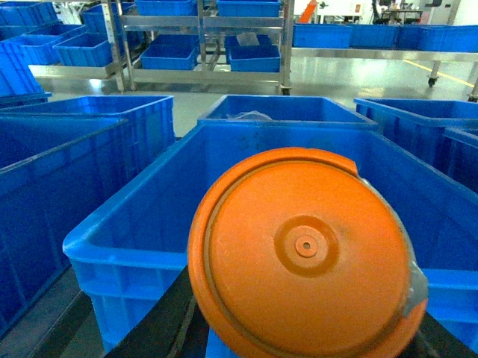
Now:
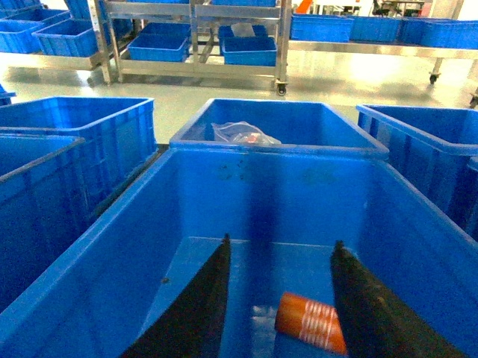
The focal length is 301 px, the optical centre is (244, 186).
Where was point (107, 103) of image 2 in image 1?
[131, 101]
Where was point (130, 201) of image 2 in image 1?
[179, 149]
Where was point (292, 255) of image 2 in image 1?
hidden
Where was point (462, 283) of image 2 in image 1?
[423, 194]
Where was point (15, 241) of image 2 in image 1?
[84, 189]
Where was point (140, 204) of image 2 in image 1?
[184, 155]
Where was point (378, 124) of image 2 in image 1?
[373, 113]
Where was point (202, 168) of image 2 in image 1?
[225, 139]
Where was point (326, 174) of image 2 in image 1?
[327, 143]
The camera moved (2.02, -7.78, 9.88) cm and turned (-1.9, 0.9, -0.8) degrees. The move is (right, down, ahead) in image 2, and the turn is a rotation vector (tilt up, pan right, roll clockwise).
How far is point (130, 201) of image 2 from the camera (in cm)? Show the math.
In image 1: (179, 149)
Lens distortion: small
With the camera's turn undone = (179, 149) rotated by (1.9, -0.9, 0.8) degrees = (174, 138)
Disparity in y = 138 - 201 = -63 px
Pixels from centre = 138 - 186 = -48 px
Depth = (focal length * move down - pixels from centre * move ahead) / disparity = (301 * (-7.78) - (-48) * 9.88) / (-63) = (-2341.78 - (-474.24)) / (-63) = -1867.54 / (-63) = 29.6 cm
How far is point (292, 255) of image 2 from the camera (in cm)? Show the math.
In image 1: hidden, so can't triangulate
Depth by eye ~ 46.9 cm
